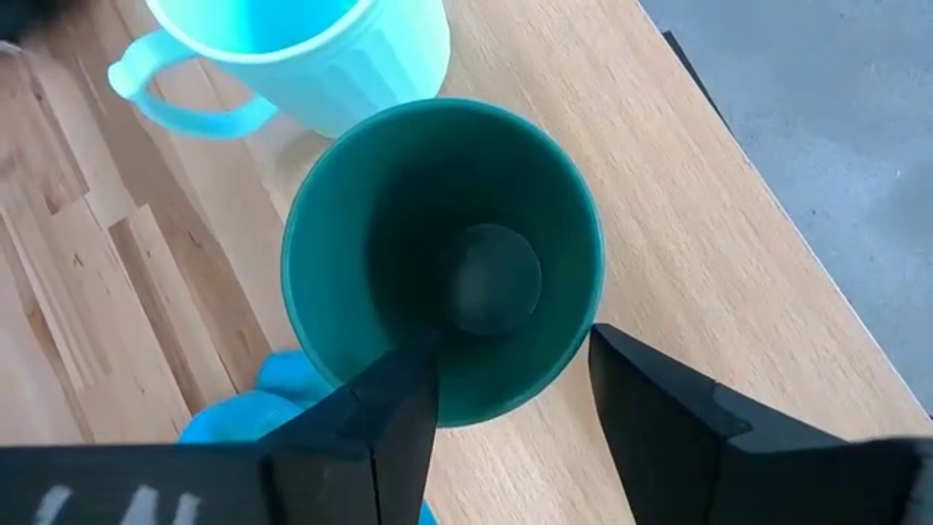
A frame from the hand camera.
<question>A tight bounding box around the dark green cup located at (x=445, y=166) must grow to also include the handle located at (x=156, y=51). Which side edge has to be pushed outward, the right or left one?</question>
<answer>Left.</answer>
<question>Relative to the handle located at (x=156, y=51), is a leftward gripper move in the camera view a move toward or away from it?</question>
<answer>Toward.</answer>
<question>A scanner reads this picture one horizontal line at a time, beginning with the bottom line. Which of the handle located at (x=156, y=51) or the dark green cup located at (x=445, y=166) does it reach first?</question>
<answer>The dark green cup.</answer>
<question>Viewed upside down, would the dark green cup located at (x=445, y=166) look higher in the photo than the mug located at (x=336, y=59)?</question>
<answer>Yes.</answer>
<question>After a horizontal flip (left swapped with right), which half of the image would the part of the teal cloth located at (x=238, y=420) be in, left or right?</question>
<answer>Right.</answer>
